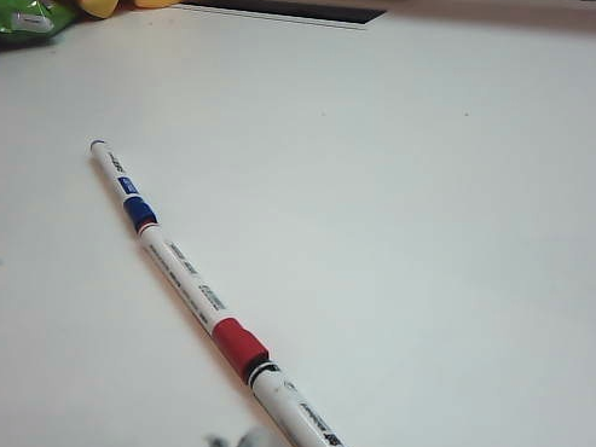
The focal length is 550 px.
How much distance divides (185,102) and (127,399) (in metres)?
0.355

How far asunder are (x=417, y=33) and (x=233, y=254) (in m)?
0.402

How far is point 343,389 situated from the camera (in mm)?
247

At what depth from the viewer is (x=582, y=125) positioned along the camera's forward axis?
1.342ft

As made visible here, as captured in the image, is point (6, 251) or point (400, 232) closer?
point (400, 232)

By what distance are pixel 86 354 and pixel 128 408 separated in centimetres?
4.8

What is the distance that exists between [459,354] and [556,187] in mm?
154

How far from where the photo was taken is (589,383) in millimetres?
235

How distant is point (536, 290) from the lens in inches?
11.12

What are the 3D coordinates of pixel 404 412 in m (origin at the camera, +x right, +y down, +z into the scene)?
(0.045, 0.080, 0.234)

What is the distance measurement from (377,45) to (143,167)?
0.992 feet

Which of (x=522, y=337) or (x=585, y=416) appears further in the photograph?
(x=522, y=337)

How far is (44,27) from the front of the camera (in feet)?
2.498

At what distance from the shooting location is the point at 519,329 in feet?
0.863

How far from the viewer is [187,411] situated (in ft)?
0.807

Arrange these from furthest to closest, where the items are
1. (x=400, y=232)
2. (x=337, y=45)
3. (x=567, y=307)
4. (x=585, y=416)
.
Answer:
(x=337, y=45), (x=400, y=232), (x=567, y=307), (x=585, y=416)

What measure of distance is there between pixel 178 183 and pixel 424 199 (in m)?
0.183

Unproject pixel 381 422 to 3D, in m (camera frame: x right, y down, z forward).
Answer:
(0.035, 0.084, 0.231)

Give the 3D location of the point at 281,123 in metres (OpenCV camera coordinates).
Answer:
(-0.015, -0.087, 0.478)

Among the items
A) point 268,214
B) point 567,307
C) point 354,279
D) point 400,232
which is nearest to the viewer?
point 567,307

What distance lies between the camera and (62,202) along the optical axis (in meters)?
0.414

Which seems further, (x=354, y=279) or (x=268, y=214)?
(x=268, y=214)

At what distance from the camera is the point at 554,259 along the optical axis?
11.78 inches
